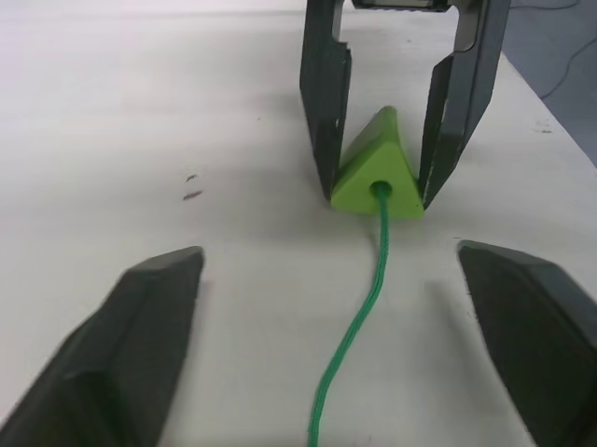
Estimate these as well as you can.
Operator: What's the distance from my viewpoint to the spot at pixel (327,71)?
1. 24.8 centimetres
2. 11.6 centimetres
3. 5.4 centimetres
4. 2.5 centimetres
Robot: 2
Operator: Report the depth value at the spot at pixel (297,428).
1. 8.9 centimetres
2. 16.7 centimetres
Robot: 1
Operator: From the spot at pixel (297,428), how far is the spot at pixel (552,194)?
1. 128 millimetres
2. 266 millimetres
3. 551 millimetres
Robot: 1
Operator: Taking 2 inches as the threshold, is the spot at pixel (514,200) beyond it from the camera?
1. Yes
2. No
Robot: 1
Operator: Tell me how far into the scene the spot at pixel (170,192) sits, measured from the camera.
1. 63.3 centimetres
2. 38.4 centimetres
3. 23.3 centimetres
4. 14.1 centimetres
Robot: 4
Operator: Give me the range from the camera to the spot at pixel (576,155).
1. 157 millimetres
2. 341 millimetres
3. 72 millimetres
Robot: 1
